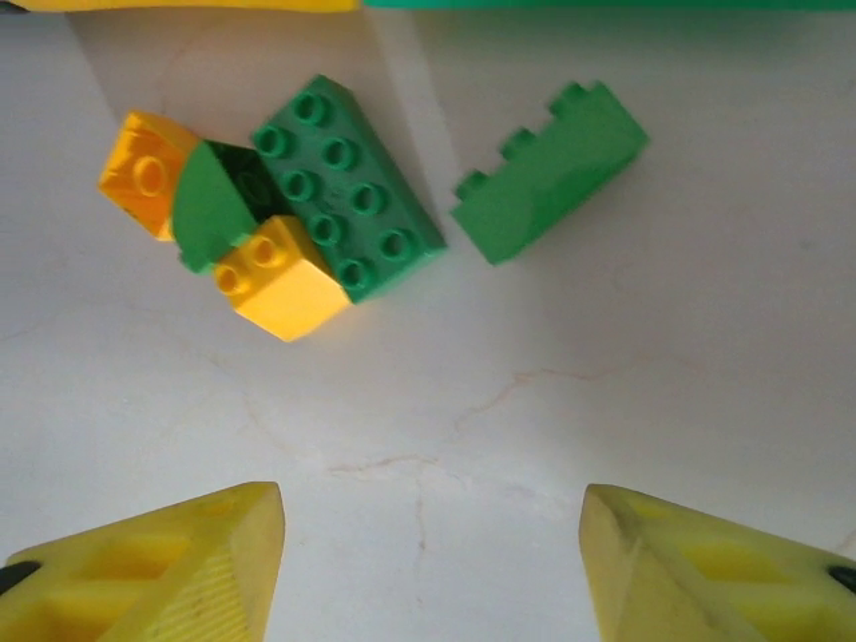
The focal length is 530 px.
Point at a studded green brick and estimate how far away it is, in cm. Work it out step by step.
Position in the image: (325, 157)
Endpoints: (290, 101), (401, 276)
Apparent size = sqrt((401 - 290)^2 + (276 - 101)^2) = 207 px
Actual size ≈ 6.1 cm
Depth = focal length * actual size / apparent size = 530 * 6.1 / 207 = 15.6 cm
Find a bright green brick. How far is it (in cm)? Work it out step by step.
Position in the image: (228, 194)
Endpoints: (187, 163), (242, 240)
Apparent size = sqrt((242 - 187)^2 + (240 - 163)^2) = 95 px
Actual size ≈ 3.0 cm
Depth = focal length * actual size / apparent size = 530 * 3.0 / 95 = 16.7 cm
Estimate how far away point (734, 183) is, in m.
0.14
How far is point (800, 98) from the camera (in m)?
0.14
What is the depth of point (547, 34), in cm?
15.3
